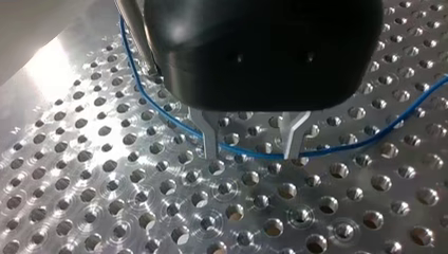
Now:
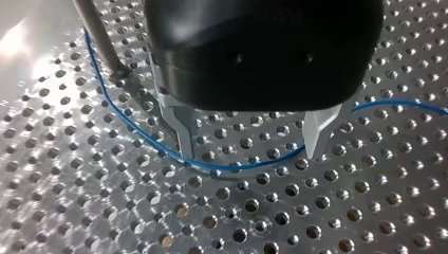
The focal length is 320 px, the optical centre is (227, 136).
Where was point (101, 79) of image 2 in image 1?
[139, 78]
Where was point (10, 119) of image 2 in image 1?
[41, 123]
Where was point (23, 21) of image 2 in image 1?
[61, 33]
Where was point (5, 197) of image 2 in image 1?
[29, 206]
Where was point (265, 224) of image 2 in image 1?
[351, 229]
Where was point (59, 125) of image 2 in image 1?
[92, 126]
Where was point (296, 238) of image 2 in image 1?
[399, 247]
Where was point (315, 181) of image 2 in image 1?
[413, 170]
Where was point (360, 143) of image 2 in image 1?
out of view
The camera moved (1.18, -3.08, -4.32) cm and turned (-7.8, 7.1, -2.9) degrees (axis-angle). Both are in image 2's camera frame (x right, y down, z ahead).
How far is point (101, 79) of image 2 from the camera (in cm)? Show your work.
In image 1: (139, 78)
Lens distortion: small
Without the rotation = (139, 78) rotated by (7.8, -7.1, 2.9) degrees = (95, 22)
Shift in y = 22 - 79 = -57 px
Pixels from centre = 22 - 136 = -114 px
Depth = (focal length · move down - pixels from centre · move ahead) / shift = (320 · (-3.08) - (-114) · (-4.32)) / (-57) = (-985.6 - 492.48) / (-57) = -1478.08 / (-57) = 25.9 cm
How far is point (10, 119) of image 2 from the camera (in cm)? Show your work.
In image 1: (41, 123)
Lens distortion: small
Without the rotation = (41, 123) rotated by (7.8, -7.1, 2.9) degrees = (-18, 64)
Shift in y = 64 - 119 = -55 px
Pixels from centre = 64 - 136 = -72 px
Depth = (focal length · move down - pixels from centre · move ahead) / shift = (320 · (-3.08) - (-72) · (-4.32)) / (-55) = (-985.6 - 311.04) / (-55) = -1296.64 / (-55) = 23.6 cm
